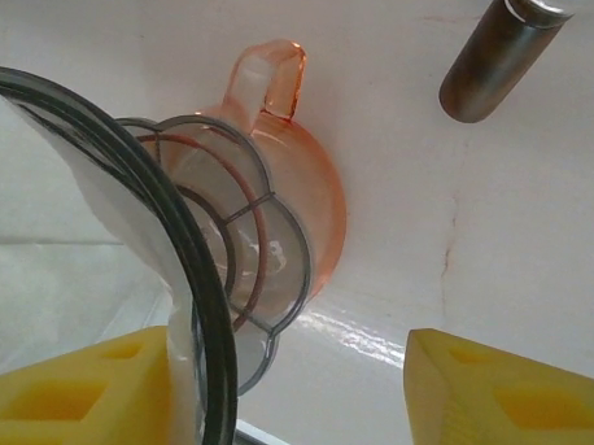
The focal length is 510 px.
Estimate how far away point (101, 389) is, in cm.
6.8
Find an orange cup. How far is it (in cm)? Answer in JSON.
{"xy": [310, 170], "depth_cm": 24.1}
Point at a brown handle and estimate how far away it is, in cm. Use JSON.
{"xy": [499, 53], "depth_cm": 15.6}
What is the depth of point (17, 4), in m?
0.28
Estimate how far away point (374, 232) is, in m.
0.24
